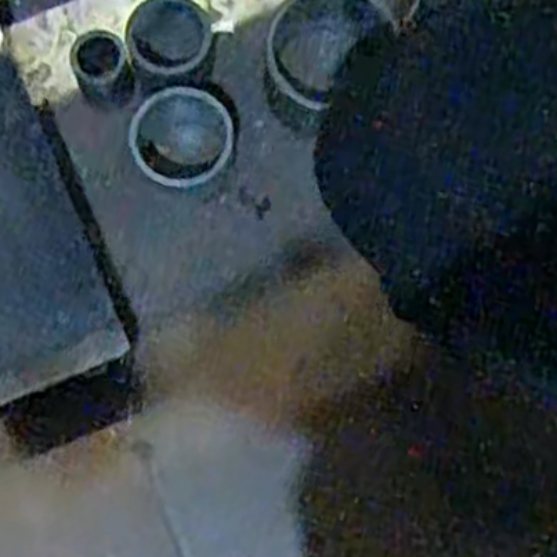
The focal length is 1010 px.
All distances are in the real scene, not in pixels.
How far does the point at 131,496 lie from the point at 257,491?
0.269 feet

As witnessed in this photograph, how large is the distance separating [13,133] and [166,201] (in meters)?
0.115

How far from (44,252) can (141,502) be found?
17.6 cm

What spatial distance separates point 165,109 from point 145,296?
12.6 centimetres

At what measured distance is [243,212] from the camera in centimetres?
68.1

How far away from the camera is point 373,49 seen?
676mm

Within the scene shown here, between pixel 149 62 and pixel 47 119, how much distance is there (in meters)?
0.082

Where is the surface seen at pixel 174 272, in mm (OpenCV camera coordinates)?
(-69, -4, 674)

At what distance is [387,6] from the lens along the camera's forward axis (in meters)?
0.674

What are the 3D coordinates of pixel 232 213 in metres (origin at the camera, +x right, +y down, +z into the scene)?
(-0.031, -0.044, 0.679)

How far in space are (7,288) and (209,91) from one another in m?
0.188

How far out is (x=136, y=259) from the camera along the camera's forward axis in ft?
2.209

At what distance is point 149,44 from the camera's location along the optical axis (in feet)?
2.233

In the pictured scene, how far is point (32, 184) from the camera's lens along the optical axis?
2.195 feet

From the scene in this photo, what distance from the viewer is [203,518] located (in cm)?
65.9

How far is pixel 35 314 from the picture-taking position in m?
0.656

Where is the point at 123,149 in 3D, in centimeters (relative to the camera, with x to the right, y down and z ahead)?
(-10.5, -8.7, 67.7)

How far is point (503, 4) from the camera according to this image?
64.6 centimetres
